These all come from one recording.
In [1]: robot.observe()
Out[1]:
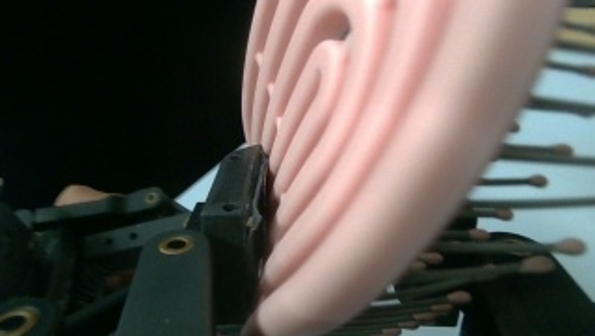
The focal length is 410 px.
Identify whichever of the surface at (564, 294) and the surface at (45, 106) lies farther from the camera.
The surface at (45, 106).
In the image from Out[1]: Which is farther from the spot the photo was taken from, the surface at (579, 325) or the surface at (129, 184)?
The surface at (129, 184).
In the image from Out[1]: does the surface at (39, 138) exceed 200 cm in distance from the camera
No.
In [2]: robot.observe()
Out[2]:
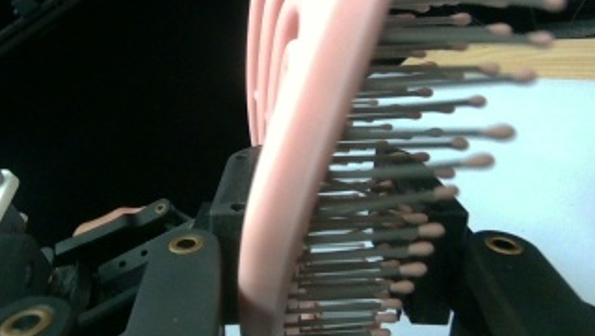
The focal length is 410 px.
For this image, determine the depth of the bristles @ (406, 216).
7.6 cm.
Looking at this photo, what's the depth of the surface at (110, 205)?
111.3 cm.
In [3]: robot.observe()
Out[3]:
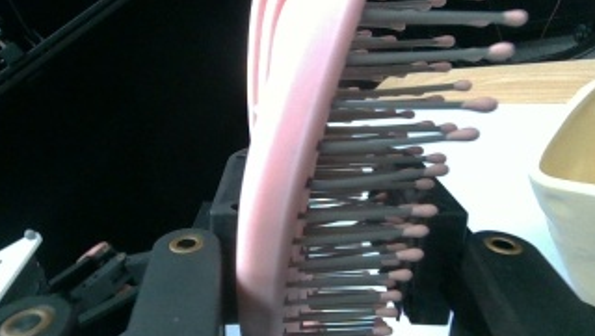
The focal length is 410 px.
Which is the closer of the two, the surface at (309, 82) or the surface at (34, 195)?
The surface at (309, 82).
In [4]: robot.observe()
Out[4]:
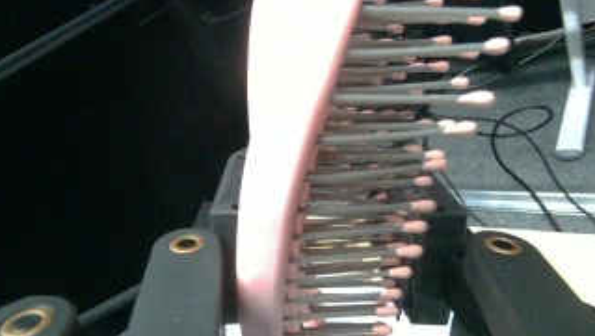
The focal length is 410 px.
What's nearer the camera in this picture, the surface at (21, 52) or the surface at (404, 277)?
The surface at (404, 277).
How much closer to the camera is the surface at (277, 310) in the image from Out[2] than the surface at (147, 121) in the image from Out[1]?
105.0 cm.
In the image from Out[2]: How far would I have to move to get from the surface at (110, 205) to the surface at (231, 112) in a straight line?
43.6 cm.
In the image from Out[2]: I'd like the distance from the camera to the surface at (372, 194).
7.7 cm.
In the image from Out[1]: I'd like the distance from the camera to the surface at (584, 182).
27.9 cm.
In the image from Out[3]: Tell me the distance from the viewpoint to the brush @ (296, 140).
6.0 cm.
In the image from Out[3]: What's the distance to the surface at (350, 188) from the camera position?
7.4 cm.
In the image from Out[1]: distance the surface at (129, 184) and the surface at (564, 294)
121.1 cm.
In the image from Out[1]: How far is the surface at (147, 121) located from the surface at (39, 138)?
27.1 cm.
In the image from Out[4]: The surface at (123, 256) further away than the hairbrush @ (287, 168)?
Yes.
